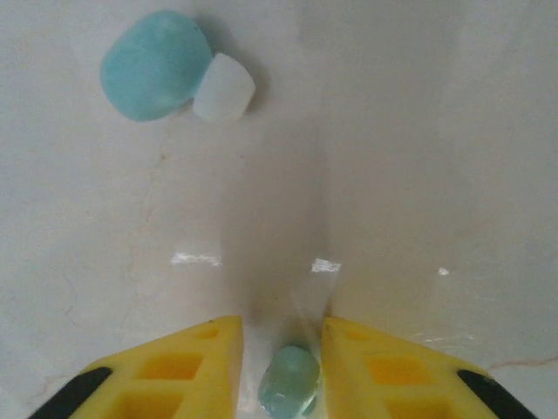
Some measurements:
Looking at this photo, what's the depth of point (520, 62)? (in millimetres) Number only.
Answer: 57
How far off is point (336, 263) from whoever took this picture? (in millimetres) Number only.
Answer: 82
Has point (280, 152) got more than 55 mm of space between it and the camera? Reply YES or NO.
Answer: YES
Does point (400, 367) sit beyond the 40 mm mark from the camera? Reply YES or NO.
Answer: YES
